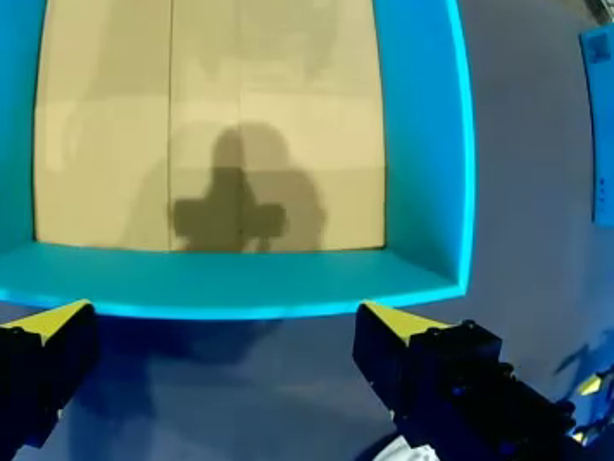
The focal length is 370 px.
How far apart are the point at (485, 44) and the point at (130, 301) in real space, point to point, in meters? 0.465 metres
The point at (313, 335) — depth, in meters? 0.380 metres
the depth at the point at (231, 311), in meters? 0.211 metres
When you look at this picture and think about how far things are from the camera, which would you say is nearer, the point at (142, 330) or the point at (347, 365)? the point at (142, 330)
